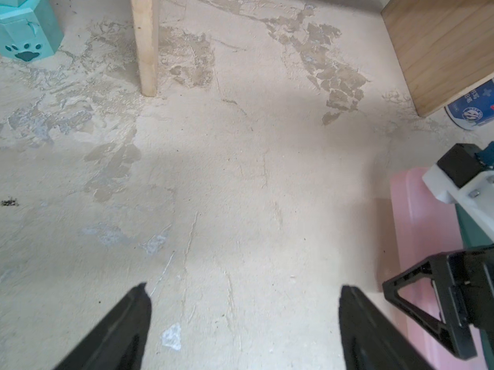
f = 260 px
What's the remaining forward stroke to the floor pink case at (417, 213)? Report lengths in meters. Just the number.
0.151
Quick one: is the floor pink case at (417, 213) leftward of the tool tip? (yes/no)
No.
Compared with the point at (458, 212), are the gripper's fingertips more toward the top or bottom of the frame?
Bottom.
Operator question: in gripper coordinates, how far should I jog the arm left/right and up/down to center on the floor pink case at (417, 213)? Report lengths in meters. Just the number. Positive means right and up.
(0.174, -0.089)
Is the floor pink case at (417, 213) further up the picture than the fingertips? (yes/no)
Yes.
